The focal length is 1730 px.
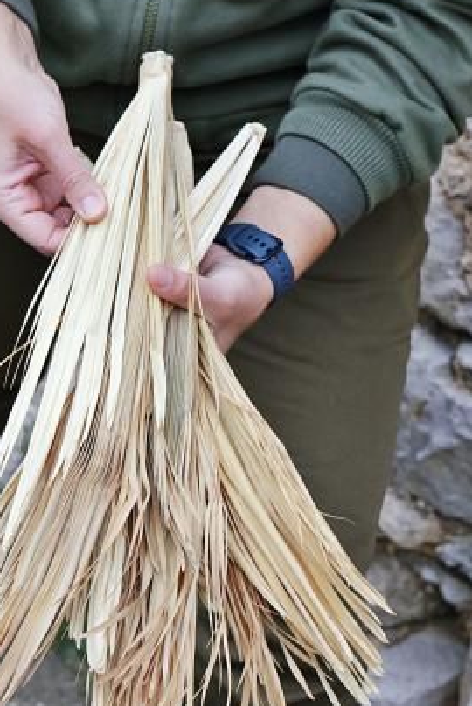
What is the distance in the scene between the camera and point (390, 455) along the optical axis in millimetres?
1815

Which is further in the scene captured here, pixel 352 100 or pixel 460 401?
pixel 460 401

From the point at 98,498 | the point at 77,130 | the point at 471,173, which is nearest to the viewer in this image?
the point at 98,498

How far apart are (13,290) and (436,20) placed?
58cm

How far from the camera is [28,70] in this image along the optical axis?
1.61 metres

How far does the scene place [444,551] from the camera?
7.56 feet

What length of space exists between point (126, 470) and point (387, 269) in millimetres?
444

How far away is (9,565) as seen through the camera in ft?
5.09

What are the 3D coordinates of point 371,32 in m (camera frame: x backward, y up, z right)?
(-1.68, 0.31, 0.13)

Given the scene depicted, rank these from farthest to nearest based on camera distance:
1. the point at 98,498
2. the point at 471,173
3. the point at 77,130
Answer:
the point at 471,173 > the point at 77,130 > the point at 98,498

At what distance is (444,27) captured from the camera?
168 cm

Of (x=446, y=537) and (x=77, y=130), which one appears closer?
(x=77, y=130)

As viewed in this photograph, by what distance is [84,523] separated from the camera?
1.53m

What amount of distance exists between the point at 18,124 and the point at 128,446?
319 millimetres

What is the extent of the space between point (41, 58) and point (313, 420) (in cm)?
46

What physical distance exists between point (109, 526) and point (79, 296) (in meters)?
0.21

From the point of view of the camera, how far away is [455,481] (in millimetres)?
2278

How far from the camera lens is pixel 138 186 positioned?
1564 mm

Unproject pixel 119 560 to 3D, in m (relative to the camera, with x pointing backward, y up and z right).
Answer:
(-1.54, -0.19, -0.10)

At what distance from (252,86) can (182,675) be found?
2.02ft

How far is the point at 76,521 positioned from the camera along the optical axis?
1536 millimetres

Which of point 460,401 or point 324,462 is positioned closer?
point 324,462

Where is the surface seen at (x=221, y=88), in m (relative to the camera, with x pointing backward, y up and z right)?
(-1.78, 0.27, -0.02)
